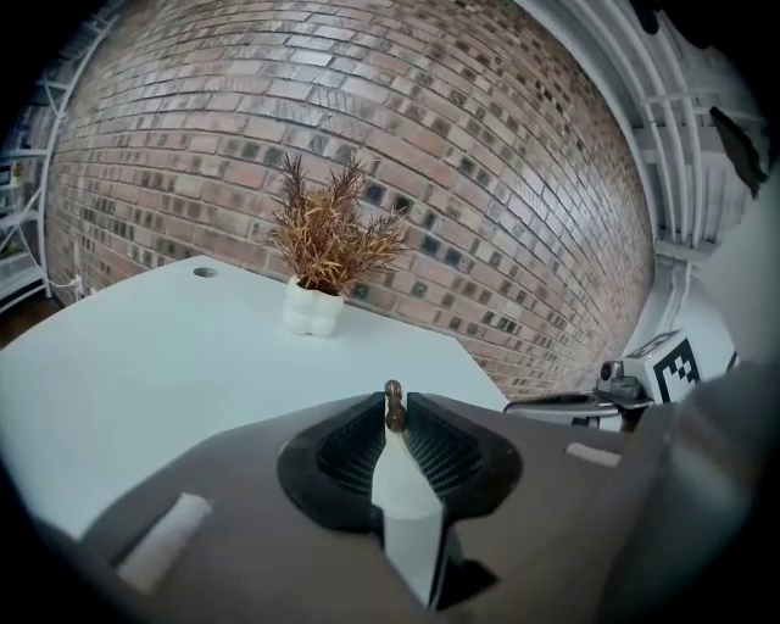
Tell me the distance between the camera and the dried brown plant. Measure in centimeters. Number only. 21.6
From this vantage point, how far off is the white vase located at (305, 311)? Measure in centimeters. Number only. 26.9
